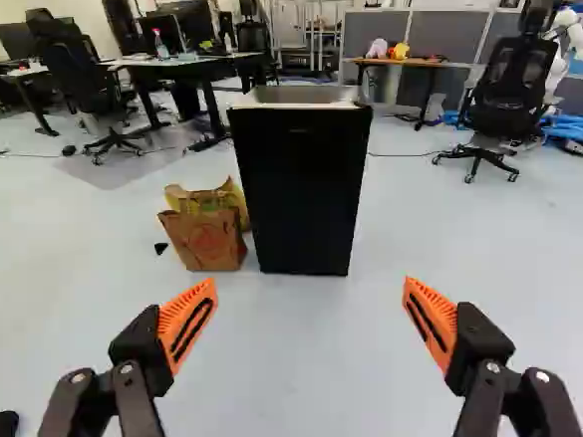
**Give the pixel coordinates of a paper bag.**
(206, 239)

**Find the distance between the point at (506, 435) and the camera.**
66.6 cm.

